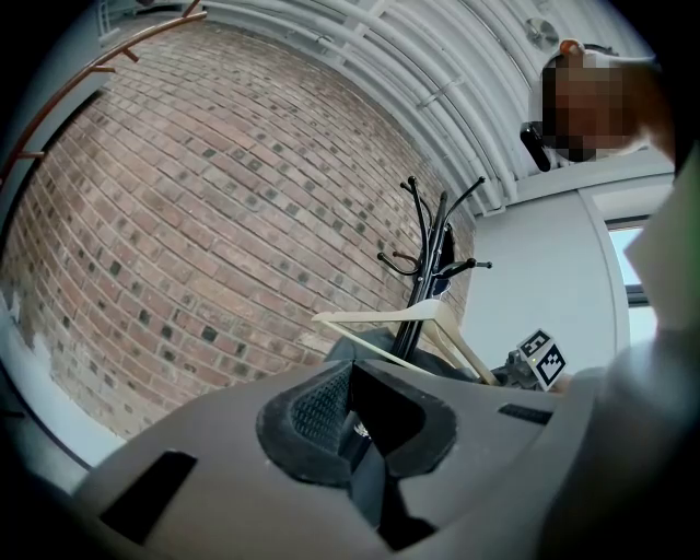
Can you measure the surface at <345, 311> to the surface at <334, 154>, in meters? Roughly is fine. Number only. 0.67
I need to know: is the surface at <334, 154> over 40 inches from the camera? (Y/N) N
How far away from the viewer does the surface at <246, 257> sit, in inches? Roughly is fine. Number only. 18
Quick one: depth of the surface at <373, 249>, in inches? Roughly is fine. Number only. 27
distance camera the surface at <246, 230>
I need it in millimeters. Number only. 448
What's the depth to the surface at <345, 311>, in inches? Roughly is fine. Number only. 24
